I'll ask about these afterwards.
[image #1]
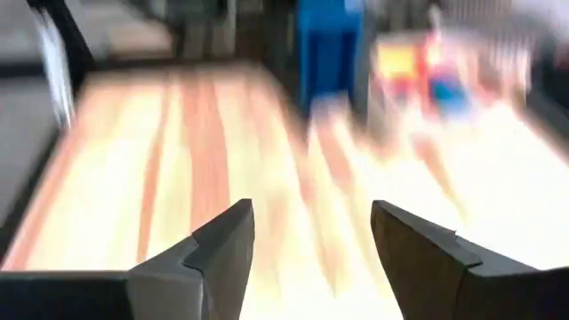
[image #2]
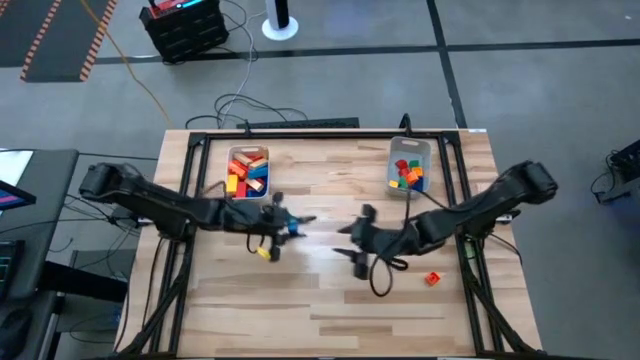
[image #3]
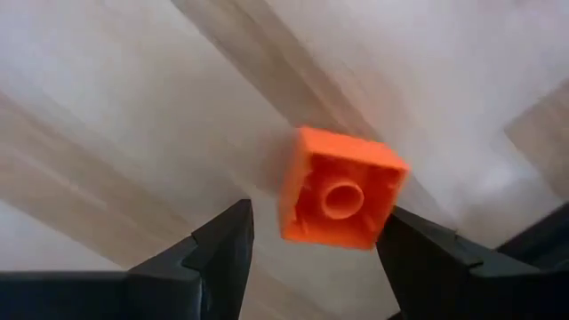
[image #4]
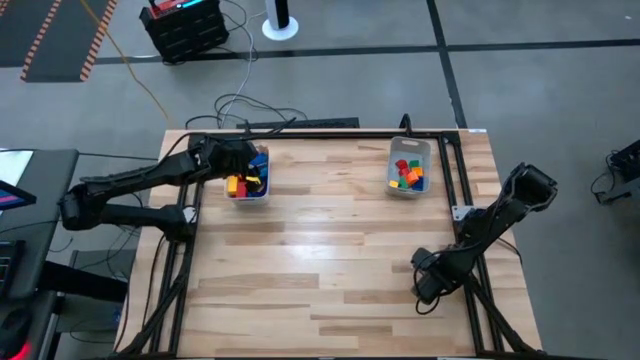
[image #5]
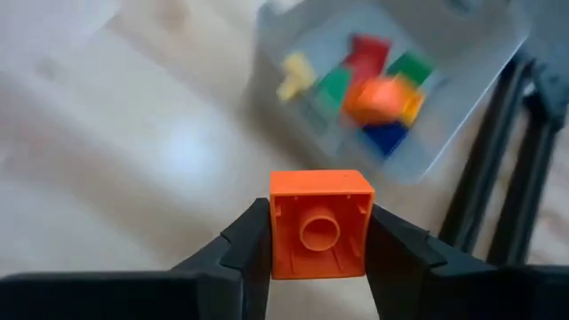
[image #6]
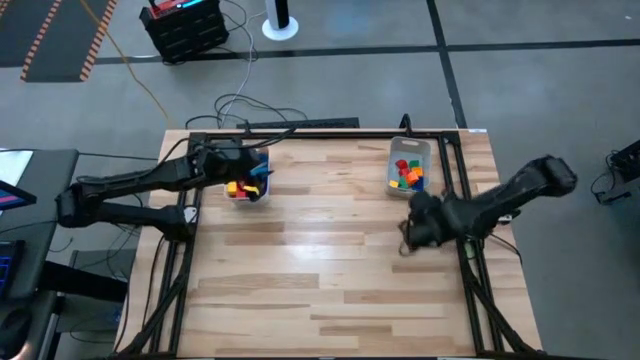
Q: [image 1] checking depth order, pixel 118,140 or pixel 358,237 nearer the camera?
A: Of pixel 358,237 and pixel 118,140, the one nearer the lens is pixel 358,237.
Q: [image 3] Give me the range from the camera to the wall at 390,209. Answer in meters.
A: The distance from the camera to the wall at 390,209 comes out to 0.086 meters.
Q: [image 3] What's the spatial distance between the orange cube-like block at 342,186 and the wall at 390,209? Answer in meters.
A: The 3D distance between the orange cube-like block at 342,186 and the wall at 390,209 comes to 0.017 meters.
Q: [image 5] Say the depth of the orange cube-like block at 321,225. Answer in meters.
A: The depth of the orange cube-like block at 321,225 is 0.089 meters.
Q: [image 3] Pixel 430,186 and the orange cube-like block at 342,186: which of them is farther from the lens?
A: Of the pair pixel 430,186 and the orange cube-like block at 342,186, the one farther out is pixel 430,186.
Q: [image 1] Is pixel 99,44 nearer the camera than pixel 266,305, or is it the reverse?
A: Between pixel 99,44 and pixel 266,305, the one that comes first in depth is pixel 266,305.
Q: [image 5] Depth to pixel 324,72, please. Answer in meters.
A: The scene depth at pixel 324,72 is 0.254 meters.
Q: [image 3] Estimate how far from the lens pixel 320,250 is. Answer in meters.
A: The distance from the camera to pixel 320,250 comes out to 0.123 meters.
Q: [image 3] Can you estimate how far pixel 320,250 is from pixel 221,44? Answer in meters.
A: Going straight from pixel 221,44 to pixel 320,250 covers 0.089 meters.
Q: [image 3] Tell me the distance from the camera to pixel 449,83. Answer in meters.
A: The z-distance from the camera to pixel 449,83 is 0.095 meters.
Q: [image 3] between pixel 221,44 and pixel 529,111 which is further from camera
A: Seen from the camera, of pixel 221,44 and pixel 529,111 the further one is pixel 529,111.
